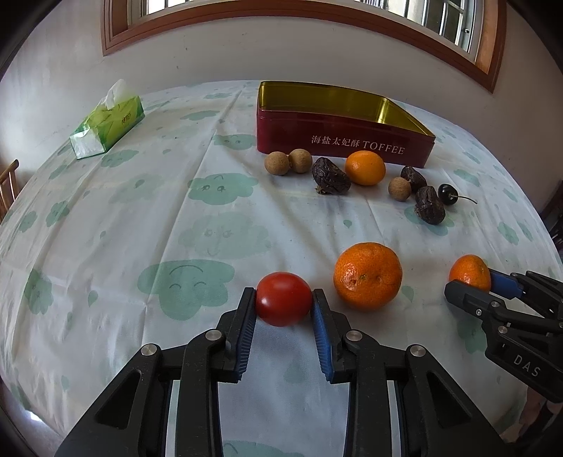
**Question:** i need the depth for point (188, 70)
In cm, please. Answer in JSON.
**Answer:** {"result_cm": 50.9}

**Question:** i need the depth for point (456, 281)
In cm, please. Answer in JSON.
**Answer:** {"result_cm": 12.0}

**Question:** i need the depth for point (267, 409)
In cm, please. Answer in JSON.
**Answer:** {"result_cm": 8.8}

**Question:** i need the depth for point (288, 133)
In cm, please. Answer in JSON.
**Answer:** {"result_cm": 20.5}

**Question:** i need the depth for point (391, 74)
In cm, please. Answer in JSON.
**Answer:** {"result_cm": 50.3}

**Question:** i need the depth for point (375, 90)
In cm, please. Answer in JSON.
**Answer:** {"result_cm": 56.1}

